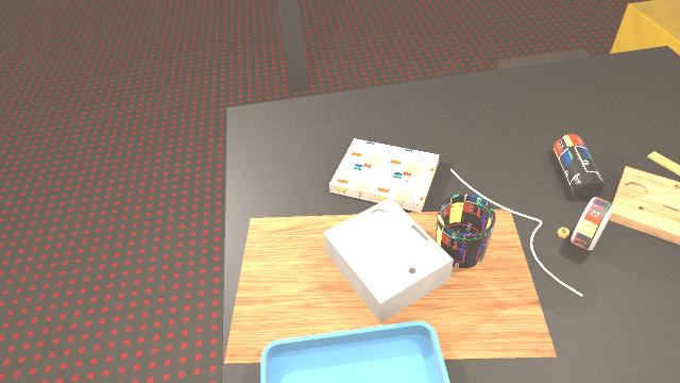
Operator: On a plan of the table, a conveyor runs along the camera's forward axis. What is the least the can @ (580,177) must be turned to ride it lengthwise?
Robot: 5 degrees
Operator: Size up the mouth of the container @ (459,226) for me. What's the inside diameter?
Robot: 8 cm
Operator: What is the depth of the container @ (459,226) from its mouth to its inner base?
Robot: 8 cm
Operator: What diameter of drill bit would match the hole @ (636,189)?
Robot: 4 cm
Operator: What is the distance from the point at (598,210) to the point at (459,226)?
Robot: 22 cm
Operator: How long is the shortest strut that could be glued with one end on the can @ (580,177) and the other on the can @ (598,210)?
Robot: 5 cm
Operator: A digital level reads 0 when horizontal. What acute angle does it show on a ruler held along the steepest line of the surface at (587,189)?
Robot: 89 degrees
